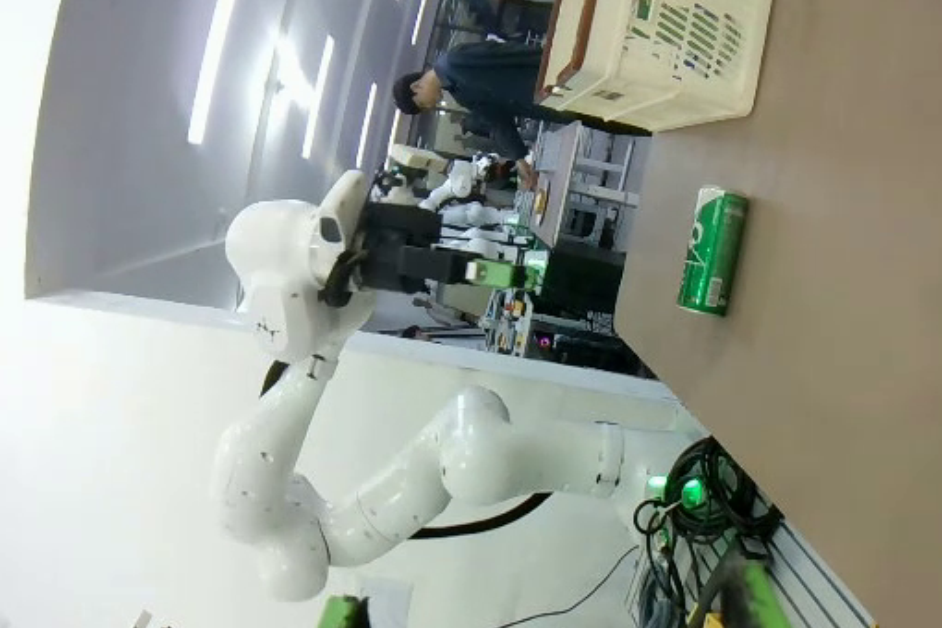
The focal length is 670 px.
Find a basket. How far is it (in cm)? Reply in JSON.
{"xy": [675, 26], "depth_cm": 62.1}
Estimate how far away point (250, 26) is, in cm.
281.3
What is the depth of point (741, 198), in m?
0.654
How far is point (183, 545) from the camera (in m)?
1.875
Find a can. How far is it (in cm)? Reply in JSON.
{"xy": [713, 250], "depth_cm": 65.7}
